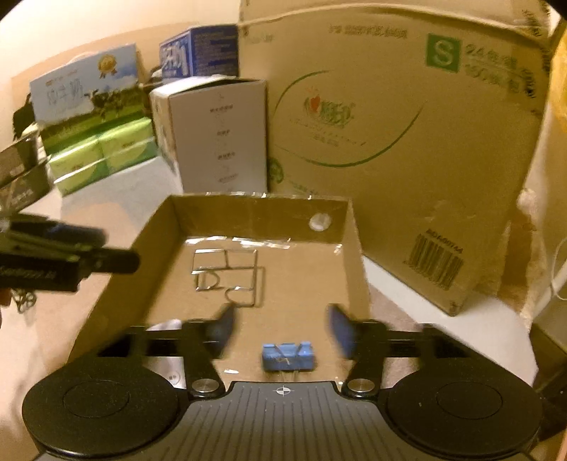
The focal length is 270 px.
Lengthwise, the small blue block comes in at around 4 cm.
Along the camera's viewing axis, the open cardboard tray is 24 cm out.
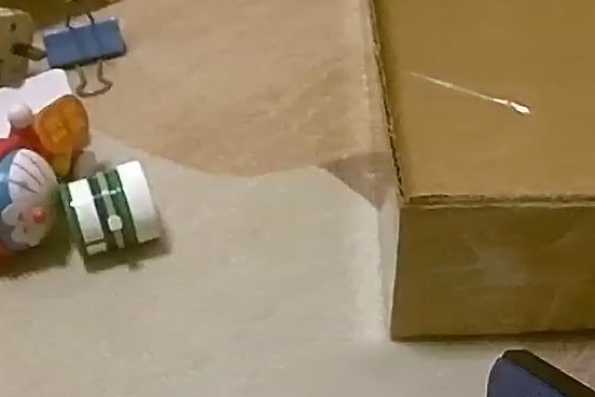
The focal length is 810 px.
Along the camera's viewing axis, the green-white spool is 30 cm out.
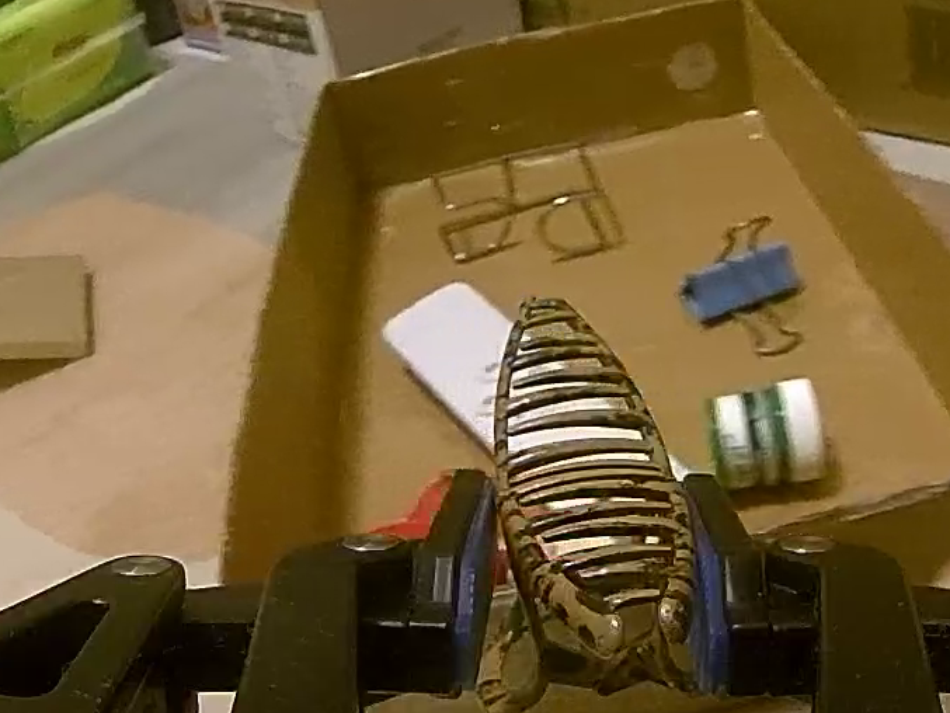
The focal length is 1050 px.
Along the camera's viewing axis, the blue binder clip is 39 cm out.
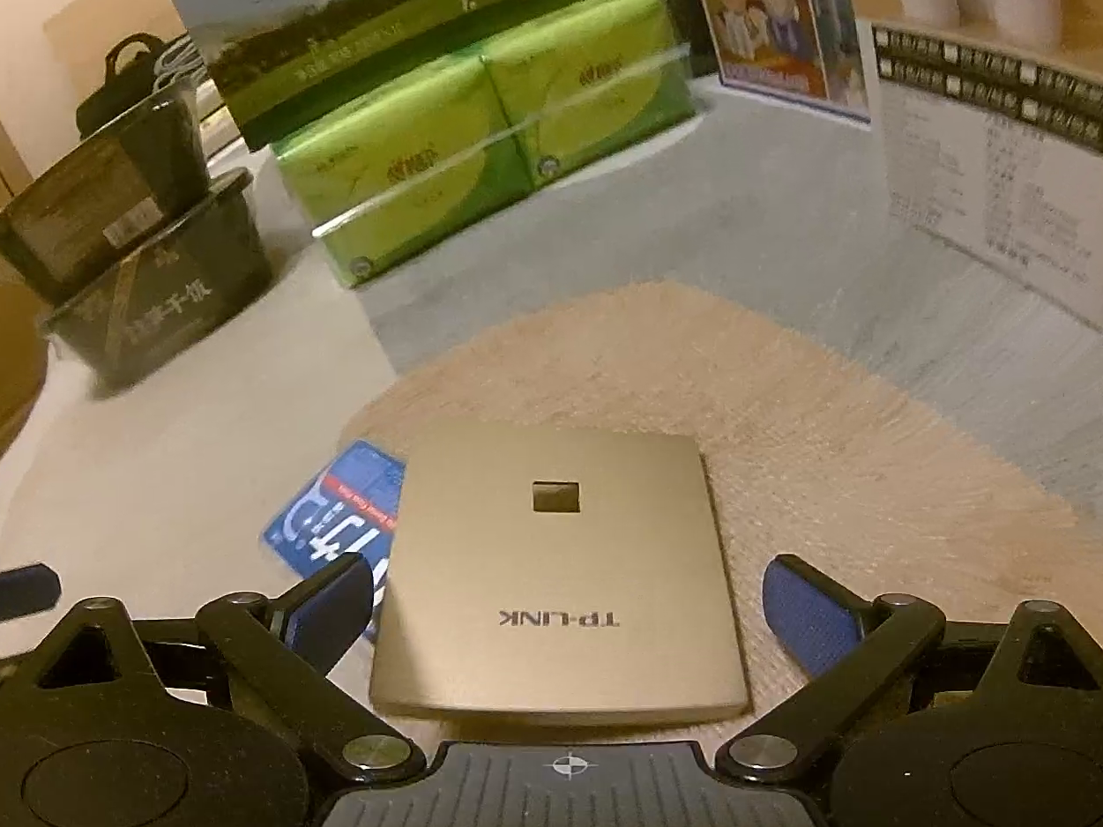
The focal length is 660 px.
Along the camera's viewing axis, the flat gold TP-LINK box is 16 cm out.
